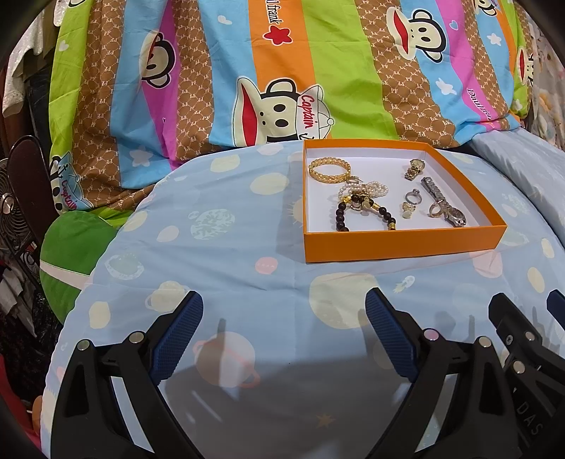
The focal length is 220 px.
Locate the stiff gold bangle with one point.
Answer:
(329, 170)

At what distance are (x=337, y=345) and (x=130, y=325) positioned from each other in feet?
0.55

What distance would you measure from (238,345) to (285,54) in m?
0.53

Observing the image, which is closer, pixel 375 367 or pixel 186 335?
pixel 186 335

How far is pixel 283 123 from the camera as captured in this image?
0.40 m

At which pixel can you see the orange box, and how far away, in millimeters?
[399, 244], 151 millimeters

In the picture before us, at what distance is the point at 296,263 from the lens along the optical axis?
17.6cm

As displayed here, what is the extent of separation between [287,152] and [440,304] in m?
0.31

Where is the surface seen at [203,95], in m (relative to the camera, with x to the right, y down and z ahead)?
(-0.196, -0.335, 0.443)

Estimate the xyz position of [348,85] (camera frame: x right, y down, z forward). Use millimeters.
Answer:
(142, -311, 379)

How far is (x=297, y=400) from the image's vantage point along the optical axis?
0.321 ft

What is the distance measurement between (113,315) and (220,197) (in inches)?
7.43

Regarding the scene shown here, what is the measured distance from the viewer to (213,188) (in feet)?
0.94

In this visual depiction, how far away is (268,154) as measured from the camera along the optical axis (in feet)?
1.13

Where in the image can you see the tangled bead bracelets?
(360, 205)

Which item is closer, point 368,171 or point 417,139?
point 368,171

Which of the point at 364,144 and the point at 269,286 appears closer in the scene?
the point at 269,286

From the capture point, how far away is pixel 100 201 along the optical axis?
391mm

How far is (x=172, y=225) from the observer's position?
238 millimetres

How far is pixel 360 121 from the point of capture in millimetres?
399
